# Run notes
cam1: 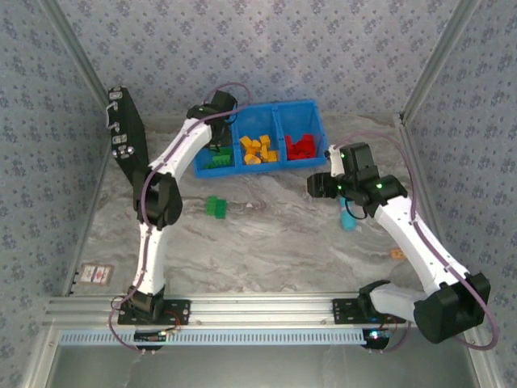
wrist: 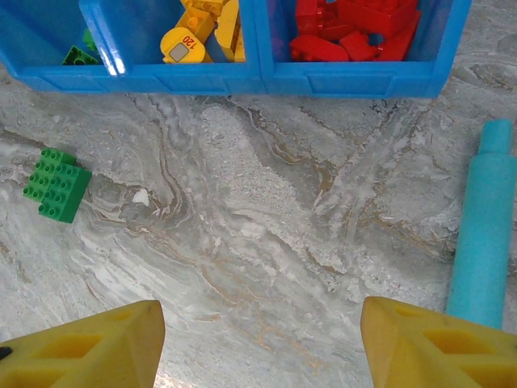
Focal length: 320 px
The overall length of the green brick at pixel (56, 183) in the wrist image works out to 62 mm.
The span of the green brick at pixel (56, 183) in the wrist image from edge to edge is 37 mm.
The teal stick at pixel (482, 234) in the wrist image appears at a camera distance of 232 mm.
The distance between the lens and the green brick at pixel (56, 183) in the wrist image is 354 mm.
